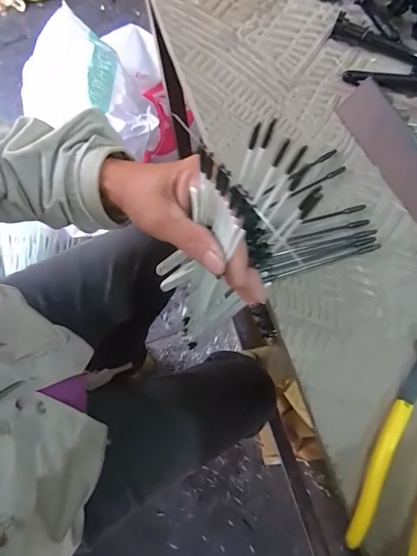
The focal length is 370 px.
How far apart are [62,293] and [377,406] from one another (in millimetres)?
426

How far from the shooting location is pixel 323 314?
0.947 ft

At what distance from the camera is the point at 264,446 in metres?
1.011

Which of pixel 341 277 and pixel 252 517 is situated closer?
pixel 341 277

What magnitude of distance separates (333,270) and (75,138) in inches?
8.82

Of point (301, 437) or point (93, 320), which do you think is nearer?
point (93, 320)

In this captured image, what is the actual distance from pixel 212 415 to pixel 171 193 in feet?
1.054

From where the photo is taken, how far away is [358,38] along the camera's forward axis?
13.83 inches

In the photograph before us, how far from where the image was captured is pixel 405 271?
0.977ft

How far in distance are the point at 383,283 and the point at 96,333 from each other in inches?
15.20

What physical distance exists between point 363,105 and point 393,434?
266 millimetres

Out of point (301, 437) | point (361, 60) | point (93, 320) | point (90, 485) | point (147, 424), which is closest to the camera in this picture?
point (361, 60)

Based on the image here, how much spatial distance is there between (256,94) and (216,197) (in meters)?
0.191

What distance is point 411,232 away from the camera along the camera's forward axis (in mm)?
306

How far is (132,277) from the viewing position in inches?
22.55

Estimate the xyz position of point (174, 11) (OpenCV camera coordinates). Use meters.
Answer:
(-0.032, -0.252, 0.371)

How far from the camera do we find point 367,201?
31.4 centimetres

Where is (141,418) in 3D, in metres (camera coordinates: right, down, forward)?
(-0.084, 0.179, 0.465)

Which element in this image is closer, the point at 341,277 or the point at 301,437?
the point at 341,277

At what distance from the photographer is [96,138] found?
0.296m

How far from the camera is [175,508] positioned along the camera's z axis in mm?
986

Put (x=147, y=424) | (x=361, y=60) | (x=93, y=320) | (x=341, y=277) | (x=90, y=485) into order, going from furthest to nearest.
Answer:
(x=93, y=320) > (x=147, y=424) > (x=90, y=485) > (x=361, y=60) > (x=341, y=277)

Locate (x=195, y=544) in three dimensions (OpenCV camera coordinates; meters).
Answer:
(-0.035, 0.713, 0.957)
